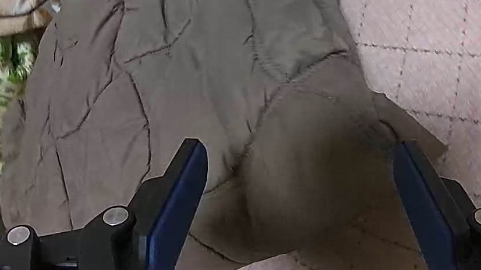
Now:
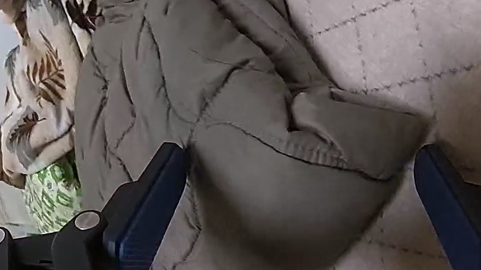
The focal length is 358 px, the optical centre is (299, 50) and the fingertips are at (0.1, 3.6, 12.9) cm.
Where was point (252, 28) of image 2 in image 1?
[334, 20]
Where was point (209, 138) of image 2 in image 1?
[299, 100]
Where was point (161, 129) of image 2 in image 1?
[224, 71]
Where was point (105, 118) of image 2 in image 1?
[119, 28]
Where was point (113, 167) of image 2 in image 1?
[116, 80]
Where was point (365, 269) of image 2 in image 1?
[338, 247]
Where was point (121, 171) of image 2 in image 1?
[130, 91]
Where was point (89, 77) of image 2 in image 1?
out of view
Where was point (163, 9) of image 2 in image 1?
out of view
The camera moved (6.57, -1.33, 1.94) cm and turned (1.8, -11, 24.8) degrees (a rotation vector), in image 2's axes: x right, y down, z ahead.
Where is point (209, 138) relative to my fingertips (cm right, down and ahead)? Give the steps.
In image 1: (299, 100)
Lens distortion: small
Corrected for the turn = (299, 100) rotated by (-1.8, 11, -24.8) degrees = (391, 93)
Shift in x = 391 − 209 = 182 px
Pixels from centre = 391 − 299 = 92 px
Depth = (focal length × move right − pixels from centre × move ahead) / shift = (358 × 6.57 − 92 × 1.94) / 182 = (2352.06 − 178.48) / 182 = 2173.58 / 182 = 11.9 cm
Right of the camera ≈ -3.1 cm
Down from the camera ≈ 3.1 cm
From the fingertips = (right, down, depth) − fingertips = (-3.1, 3.1, 11.9) − (0.1, 3.6, 12.9) = (-3.2, -0.5, -1.0) cm
If I closed now, would that point be between the fingertips? maybe
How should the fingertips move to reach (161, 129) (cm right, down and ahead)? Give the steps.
In image 1: (224, 71)
Lens distortion: large, but it mostly cancels out here
Corrected for the turn = (224, 71) rotated by (-1.8, 11, -24.8) degrees = (309, 96)
Shift in x = 309 − 161 = 148 px
Pixels from centre = 309 − 299 = 10 px
Depth = (focal length × move right − pixels from centre × move ahead) / shift = (358 × 6.57 − 10 × 1.94) / 148 = (2352.06 − 19.4) / 148 = 2332.66 / 148 = 15.8 cm
Right of the camera ≈ -6.5 cm
Down from the camera ≈ 3.7 cm
From the fingertips = (right, down, depth) − fingertips = (-6.5, 3.7, 15.8) − (0.1, 3.6, 12.9) = (-6.6, 0.1, 2.9) cm
If I closed now, would that point be between the fingertips? no
